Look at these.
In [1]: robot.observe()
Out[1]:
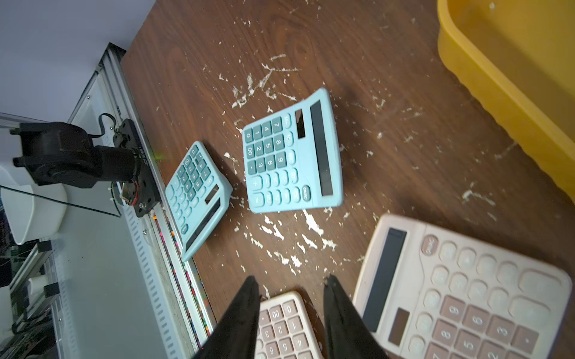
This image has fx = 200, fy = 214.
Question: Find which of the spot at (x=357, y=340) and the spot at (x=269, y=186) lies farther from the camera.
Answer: spot at (x=269, y=186)

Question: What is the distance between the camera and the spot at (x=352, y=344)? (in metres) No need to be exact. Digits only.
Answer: 0.06

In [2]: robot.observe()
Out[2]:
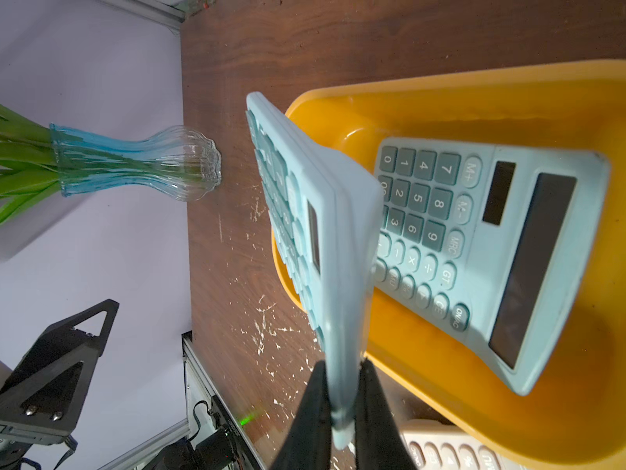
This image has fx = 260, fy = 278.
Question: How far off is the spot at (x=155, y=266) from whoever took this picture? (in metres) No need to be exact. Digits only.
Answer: 0.68

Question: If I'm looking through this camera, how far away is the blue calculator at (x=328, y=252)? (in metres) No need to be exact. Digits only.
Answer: 0.08

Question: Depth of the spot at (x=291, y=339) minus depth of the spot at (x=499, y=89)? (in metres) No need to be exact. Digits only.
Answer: 0.27

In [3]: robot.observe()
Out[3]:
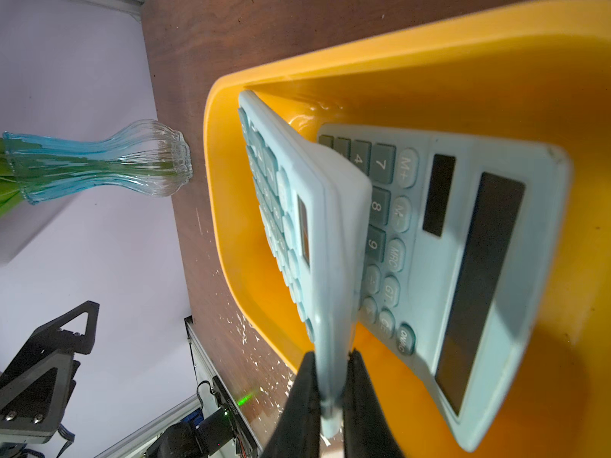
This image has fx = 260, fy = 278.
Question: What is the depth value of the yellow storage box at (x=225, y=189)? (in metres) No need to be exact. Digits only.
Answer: 0.20

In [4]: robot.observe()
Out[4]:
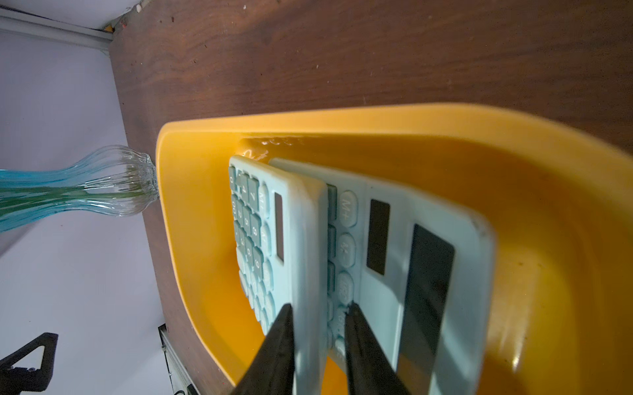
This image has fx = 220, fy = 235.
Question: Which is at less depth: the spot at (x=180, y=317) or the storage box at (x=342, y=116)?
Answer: storage box at (x=342, y=116)

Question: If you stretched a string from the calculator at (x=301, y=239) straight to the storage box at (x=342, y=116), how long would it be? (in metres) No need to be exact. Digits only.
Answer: 0.04

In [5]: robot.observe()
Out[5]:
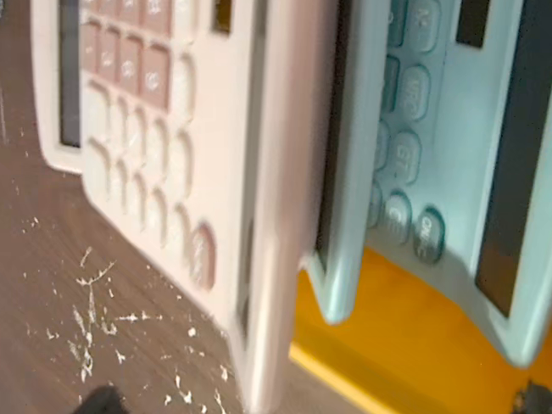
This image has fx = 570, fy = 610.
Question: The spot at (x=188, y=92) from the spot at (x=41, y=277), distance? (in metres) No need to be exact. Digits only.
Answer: 0.41

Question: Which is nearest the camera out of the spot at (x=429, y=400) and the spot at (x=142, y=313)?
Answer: spot at (x=429, y=400)

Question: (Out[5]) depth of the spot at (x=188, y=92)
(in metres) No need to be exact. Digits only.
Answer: 0.15

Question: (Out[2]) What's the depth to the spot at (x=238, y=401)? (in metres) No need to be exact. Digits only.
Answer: 0.56

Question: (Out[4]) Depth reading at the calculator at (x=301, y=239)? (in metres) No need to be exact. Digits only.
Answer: 0.08

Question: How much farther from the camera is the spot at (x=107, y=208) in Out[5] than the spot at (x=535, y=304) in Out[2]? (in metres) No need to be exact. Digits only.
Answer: 0.08

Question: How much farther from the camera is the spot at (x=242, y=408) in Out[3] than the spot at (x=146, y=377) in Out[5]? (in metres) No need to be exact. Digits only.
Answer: 0.15

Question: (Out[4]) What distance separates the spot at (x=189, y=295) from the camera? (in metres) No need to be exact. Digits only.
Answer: 0.18

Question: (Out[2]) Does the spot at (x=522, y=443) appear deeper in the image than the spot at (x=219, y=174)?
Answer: no

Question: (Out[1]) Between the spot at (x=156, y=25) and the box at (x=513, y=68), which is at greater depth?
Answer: spot at (x=156, y=25)

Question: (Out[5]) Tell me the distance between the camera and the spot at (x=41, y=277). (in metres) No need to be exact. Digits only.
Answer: 0.51

